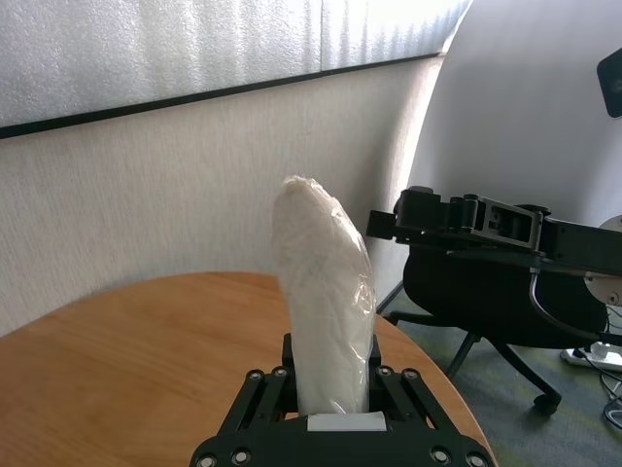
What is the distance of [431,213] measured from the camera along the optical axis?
0.596ft

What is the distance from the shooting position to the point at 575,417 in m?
1.21

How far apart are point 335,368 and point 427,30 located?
1212 millimetres

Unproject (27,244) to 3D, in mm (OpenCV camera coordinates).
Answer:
(-344, 9, 466)

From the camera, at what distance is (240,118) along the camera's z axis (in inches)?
26.72

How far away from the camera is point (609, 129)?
1004mm

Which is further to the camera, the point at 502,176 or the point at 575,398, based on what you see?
the point at 575,398

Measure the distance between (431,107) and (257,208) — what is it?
0.79 metres

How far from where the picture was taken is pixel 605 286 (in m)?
0.23

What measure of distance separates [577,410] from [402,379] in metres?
1.48

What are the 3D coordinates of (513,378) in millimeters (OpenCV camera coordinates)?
(736, 502, 1344)

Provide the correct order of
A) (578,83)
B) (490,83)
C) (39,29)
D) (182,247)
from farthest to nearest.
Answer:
(490,83), (578,83), (182,247), (39,29)

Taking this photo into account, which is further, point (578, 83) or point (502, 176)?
point (502, 176)

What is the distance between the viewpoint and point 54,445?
356 millimetres

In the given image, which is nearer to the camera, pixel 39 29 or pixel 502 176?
pixel 39 29

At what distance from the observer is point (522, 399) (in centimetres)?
127.3

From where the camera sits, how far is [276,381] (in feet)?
0.47

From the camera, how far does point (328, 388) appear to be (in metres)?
0.14

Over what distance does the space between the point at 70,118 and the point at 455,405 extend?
0.53 m

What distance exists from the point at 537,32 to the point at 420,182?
0.53 metres

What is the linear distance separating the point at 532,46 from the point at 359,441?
50.63 inches

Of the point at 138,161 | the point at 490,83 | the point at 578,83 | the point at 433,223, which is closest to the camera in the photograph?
the point at 433,223

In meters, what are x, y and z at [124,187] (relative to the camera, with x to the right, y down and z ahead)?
(-0.261, -0.072, 0.546)
